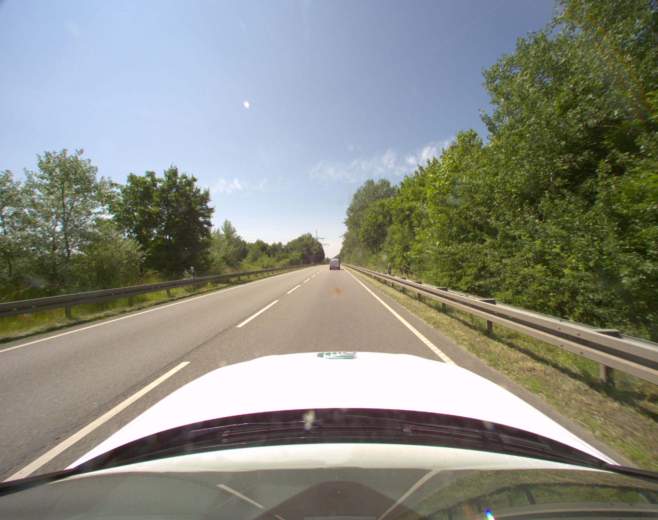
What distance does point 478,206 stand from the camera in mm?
8995

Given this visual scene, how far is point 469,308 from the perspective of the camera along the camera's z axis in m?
4.75

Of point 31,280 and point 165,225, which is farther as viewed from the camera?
point 165,225

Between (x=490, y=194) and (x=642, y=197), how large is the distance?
3659 mm

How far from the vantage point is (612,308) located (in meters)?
4.92

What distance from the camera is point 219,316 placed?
7111 mm

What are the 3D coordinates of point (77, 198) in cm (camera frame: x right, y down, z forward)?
(-1156, -269, 1112)

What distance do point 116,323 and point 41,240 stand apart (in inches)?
294

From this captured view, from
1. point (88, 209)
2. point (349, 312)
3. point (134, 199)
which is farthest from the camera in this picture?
point (134, 199)

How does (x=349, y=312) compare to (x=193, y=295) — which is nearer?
(x=349, y=312)

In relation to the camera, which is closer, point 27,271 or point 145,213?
point 27,271

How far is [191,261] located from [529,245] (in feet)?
66.6

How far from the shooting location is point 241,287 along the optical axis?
1509 cm

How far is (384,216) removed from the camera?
128 feet

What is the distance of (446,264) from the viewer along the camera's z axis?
10970mm

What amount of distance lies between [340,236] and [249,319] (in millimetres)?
50725

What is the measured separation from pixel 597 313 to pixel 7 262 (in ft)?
56.1

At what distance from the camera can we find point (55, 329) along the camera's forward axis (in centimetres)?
586

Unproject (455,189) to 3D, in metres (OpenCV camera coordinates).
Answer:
(4.11, -2.29, 8.29)

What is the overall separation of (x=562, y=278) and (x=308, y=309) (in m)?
6.23

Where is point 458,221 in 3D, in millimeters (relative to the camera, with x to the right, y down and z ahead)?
(4240, -1267, 8394)

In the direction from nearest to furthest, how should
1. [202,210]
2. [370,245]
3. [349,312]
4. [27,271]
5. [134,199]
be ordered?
[349,312], [27,271], [134,199], [202,210], [370,245]

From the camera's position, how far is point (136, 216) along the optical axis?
50.5 ft
